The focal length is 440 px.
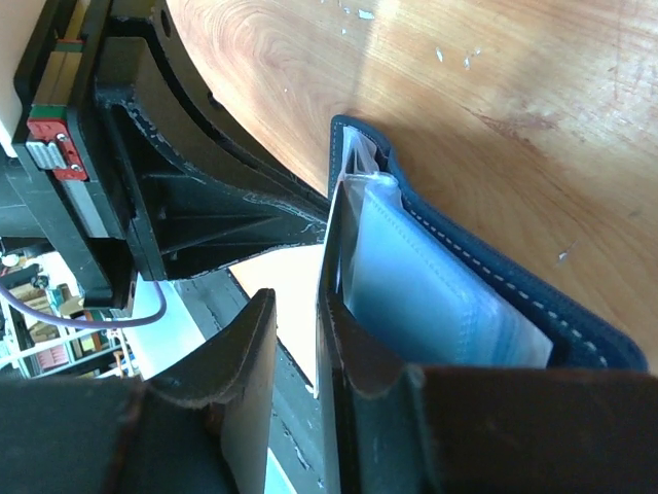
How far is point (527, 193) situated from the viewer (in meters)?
0.135

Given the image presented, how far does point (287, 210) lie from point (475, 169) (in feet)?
0.229

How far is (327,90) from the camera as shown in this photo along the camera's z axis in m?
0.193

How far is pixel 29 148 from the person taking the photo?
0.095 metres

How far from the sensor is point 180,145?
0.122 metres

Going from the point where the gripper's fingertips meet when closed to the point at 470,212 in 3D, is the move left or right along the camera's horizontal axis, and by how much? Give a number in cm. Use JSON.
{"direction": "right", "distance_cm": 6.5}

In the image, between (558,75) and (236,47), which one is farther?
(236,47)

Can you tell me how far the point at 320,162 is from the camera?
0.694ft

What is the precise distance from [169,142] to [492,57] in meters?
0.096

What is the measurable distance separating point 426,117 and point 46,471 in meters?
0.151

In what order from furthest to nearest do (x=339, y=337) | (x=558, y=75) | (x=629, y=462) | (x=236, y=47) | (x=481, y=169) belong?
(x=236, y=47)
(x=481, y=169)
(x=558, y=75)
(x=339, y=337)
(x=629, y=462)

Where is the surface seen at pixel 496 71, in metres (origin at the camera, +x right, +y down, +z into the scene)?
(0.049, -0.051, 0.132)

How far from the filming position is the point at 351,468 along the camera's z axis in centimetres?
6.3

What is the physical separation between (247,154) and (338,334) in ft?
0.282

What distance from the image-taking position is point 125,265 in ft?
0.527

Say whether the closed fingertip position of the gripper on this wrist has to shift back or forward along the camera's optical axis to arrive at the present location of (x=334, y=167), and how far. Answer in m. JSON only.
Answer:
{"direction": "forward", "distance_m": 0.046}

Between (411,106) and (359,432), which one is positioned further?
(411,106)

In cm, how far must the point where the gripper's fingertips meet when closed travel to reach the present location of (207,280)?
25.5

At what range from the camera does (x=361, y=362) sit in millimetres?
83

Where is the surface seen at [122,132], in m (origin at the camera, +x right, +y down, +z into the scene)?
(-0.054, -0.030, 0.111)

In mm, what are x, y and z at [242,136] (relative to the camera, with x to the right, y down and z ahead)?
(-32, -40, 159)

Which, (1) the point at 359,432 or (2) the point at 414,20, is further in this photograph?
(2) the point at 414,20

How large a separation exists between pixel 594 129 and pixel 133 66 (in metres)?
0.117

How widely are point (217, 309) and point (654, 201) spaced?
1.074 feet

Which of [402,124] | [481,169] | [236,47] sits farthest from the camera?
[236,47]

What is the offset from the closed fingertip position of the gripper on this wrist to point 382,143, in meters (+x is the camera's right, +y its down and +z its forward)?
(0.038, -0.056, 0.020)

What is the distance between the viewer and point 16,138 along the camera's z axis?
0.094 metres
